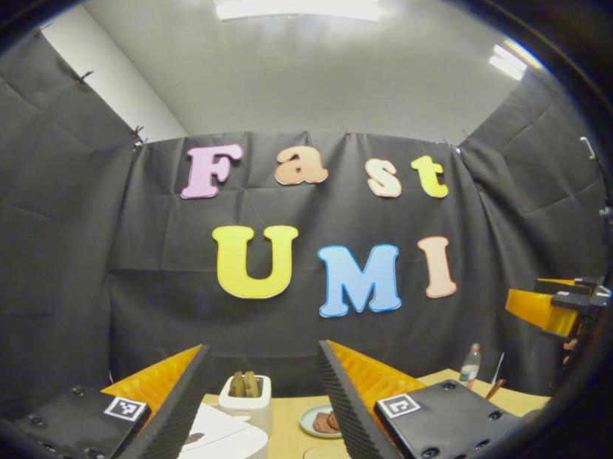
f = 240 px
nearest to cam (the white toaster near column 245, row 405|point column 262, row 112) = white toaster near column 245, row 405
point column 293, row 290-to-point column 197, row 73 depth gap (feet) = 3.2
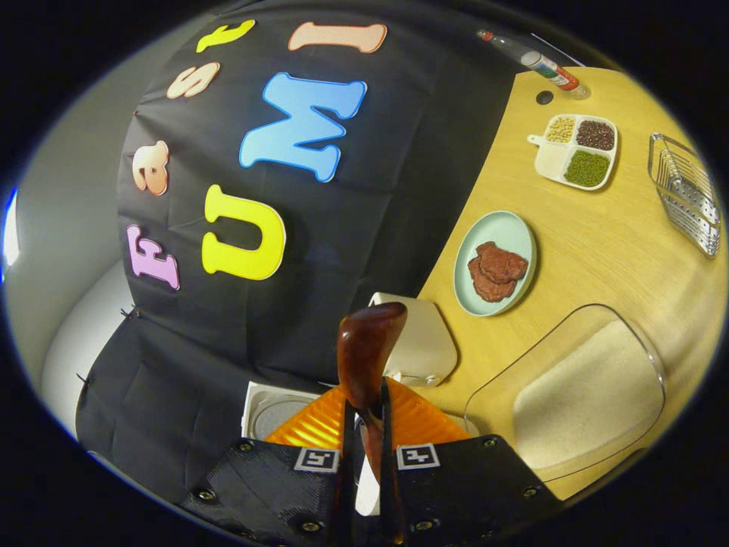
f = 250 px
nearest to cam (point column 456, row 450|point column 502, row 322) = point column 456, row 450
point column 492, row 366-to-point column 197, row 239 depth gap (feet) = 1.1
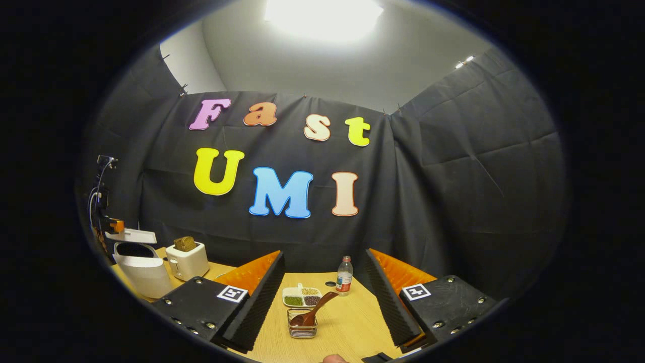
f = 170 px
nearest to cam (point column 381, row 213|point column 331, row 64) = point column 381, row 213
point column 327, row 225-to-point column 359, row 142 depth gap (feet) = 0.7
